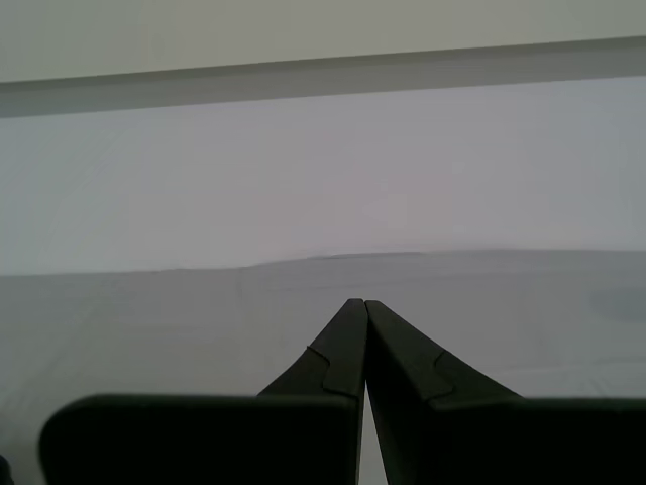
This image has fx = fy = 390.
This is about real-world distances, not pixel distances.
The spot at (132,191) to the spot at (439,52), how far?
Around 418 mm.

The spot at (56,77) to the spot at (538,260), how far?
Around 637 mm.

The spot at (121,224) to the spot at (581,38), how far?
Around 588 mm.

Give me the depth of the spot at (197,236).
Around 556 mm.

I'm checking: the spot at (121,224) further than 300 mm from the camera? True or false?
True.

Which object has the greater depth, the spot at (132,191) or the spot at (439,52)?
The spot at (132,191).

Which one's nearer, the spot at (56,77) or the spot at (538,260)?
The spot at (56,77).

